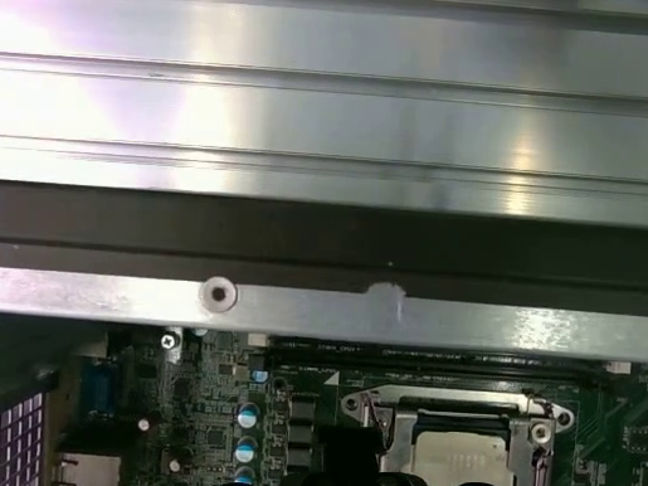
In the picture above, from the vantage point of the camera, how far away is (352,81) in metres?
0.241

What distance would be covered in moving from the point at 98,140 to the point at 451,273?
0.206m

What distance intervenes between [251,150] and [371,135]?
59 mm

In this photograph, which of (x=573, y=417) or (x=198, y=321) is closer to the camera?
(x=198, y=321)

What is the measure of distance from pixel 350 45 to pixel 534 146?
10.2 centimetres

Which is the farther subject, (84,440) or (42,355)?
(84,440)

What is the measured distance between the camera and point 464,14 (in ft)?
0.786

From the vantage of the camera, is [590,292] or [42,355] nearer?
[590,292]

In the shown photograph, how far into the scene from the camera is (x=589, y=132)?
0.805 feet

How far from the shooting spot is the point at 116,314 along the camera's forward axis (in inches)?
2.73

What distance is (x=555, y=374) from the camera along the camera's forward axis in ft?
0.720

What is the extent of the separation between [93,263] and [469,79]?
217 millimetres

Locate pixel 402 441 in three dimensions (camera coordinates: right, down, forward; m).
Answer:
(0.034, 0.086, 0.213)

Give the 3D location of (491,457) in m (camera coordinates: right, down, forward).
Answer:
(0.073, 0.093, 0.213)

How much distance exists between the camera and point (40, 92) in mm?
228

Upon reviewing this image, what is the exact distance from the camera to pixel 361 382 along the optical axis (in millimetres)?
220

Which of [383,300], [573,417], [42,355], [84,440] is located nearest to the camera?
[383,300]

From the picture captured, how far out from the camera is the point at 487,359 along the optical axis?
21.9 cm

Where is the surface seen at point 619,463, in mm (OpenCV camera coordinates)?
(134, 100, 221)

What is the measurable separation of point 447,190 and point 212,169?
0.378ft

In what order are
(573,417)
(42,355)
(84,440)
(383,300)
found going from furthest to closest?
1. (573,417)
2. (84,440)
3. (42,355)
4. (383,300)

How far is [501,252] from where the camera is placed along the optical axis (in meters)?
0.071

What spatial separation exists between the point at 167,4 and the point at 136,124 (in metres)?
0.057
